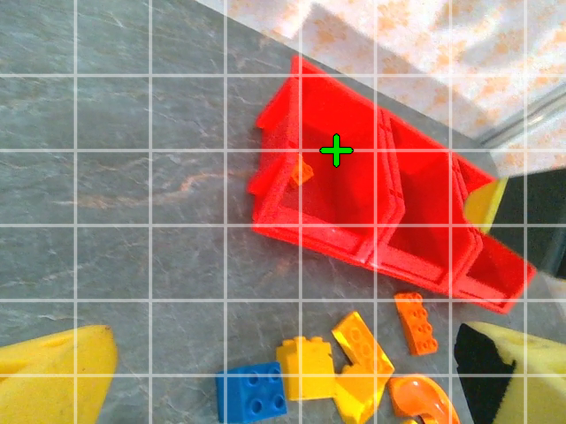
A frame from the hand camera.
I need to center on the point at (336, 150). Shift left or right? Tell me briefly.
Right!
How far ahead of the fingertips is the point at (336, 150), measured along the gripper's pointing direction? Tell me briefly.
Still 35.1 cm.
